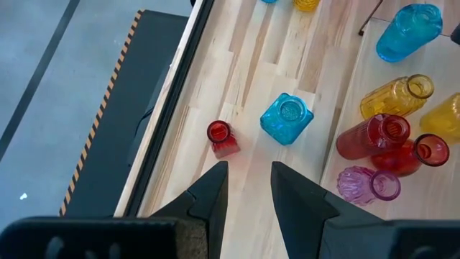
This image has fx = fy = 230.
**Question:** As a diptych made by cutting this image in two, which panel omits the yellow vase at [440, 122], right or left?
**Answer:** Left.

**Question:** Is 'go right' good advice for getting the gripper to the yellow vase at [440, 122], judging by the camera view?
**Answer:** Yes.

